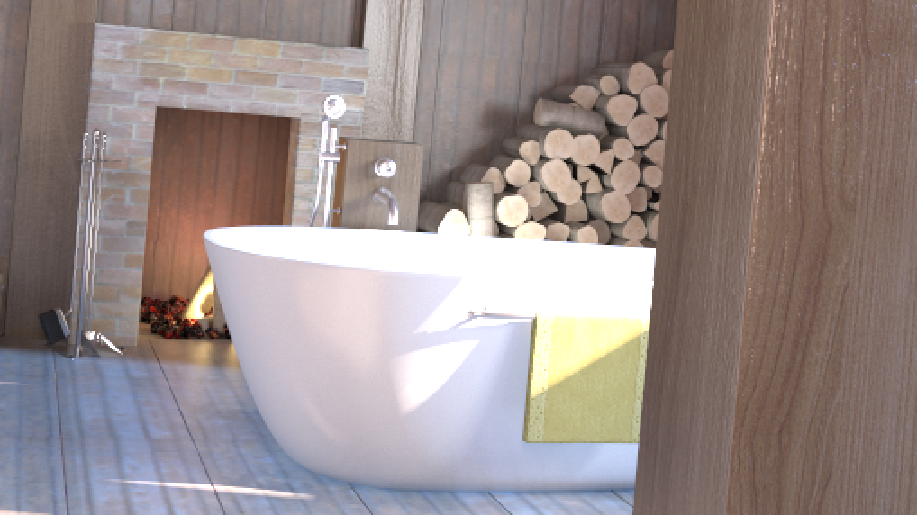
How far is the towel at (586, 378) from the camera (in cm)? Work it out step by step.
Opposite edges: (586, 317), (586, 442)
Physical size ≈ 35.0 cm
Size in the image = 442 - 317 = 125 px
Focal length ≈ 1600 px
Distance = focal length * physical size / size in the image = 1600 * 35.0 / 125 = 448.0 cm
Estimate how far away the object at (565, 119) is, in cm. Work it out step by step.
Opposite edges: (534, 108), (607, 130)
Physical size ≈ 32.9 cm
Size in the image = sqrt((607 - 534)^2 + (130 - 108)^2) = 76 px
Distance = focal length * physical size / size in the image = 1600 * 32.9 / 76 = 692.6 cm
